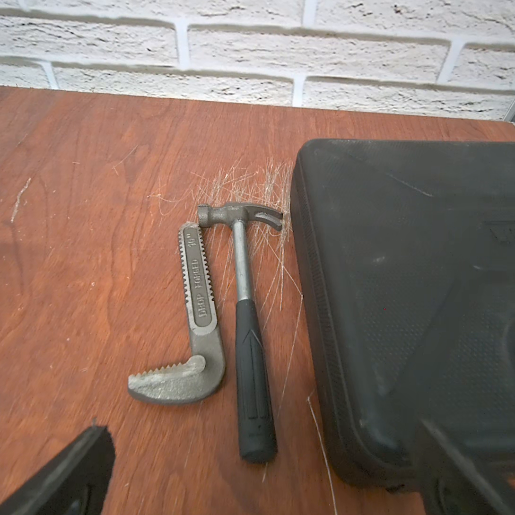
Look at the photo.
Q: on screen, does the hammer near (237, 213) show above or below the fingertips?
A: Above.
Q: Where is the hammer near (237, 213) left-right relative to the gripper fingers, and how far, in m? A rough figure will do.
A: 0.02 meters to the left.
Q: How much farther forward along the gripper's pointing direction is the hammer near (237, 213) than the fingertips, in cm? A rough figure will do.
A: 16 centimeters.
